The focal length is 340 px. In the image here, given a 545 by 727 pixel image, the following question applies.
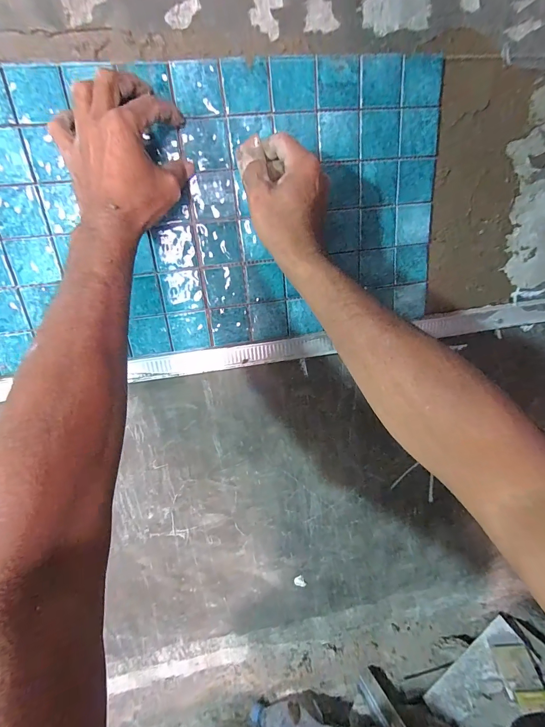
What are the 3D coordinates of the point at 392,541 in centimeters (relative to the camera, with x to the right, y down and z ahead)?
(22.8, 33.9, 65.4)

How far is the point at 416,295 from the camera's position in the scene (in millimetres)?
486

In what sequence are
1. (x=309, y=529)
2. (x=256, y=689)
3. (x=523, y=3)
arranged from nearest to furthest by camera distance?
(x=523, y=3) < (x=309, y=529) < (x=256, y=689)

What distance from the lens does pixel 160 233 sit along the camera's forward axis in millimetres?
397

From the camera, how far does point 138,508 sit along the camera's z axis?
1.707 feet

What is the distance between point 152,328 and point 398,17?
44.7 cm

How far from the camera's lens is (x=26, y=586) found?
0.535 ft

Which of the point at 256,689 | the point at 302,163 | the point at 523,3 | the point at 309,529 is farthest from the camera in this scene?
the point at 256,689

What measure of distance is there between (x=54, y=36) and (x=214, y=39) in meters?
0.152

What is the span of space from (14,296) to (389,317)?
16.18 inches

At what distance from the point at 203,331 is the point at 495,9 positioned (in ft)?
1.649

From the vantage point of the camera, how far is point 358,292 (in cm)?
30.8

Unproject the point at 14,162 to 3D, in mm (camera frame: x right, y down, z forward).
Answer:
(-264, -206, 352)

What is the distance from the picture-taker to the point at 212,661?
26.78 inches

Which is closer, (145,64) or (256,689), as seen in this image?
(145,64)

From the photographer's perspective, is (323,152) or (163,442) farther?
(163,442)

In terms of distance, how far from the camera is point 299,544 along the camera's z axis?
61.1 centimetres

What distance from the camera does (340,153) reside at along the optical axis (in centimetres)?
40.3

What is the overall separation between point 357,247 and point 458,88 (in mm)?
210

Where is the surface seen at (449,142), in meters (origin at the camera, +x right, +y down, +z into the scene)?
(0.221, -0.276, 0.428)

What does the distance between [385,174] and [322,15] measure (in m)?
0.172

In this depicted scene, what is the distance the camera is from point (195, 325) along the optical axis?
0.439 meters

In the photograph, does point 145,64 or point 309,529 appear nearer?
point 145,64
